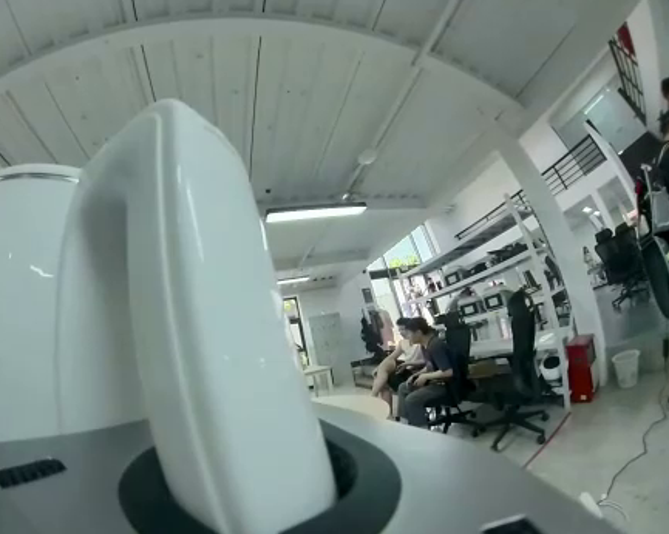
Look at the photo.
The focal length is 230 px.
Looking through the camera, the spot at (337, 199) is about 9.5 feet away.
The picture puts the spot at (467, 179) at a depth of 9.1 feet.
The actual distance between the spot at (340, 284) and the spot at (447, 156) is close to 12.1 feet.
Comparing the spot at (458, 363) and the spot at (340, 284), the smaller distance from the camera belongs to the spot at (458, 363).
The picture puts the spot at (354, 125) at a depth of 6.3 feet.
